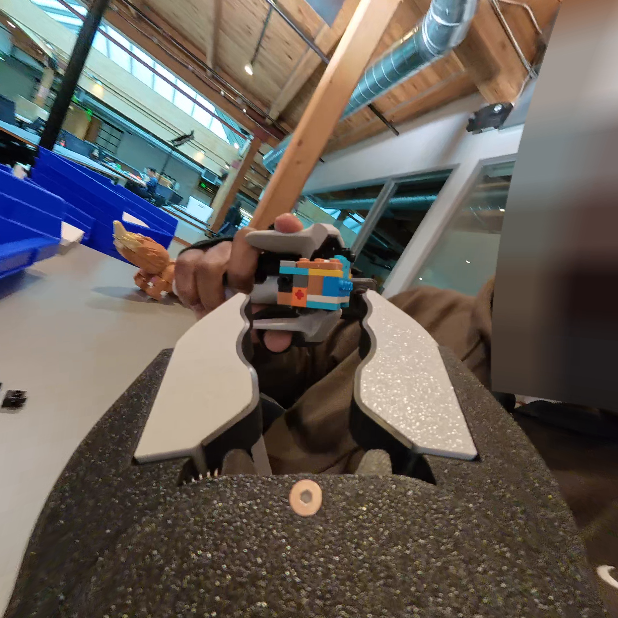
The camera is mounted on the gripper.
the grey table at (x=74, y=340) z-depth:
28 centimeters
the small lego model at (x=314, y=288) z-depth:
13 centimeters
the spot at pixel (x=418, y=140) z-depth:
304 centimeters
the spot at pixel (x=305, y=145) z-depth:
168 centimeters
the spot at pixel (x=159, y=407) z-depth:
7 centimeters
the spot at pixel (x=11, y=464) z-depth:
15 centimeters
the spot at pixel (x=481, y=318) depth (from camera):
31 centimeters
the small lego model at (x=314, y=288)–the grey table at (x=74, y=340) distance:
28 centimeters
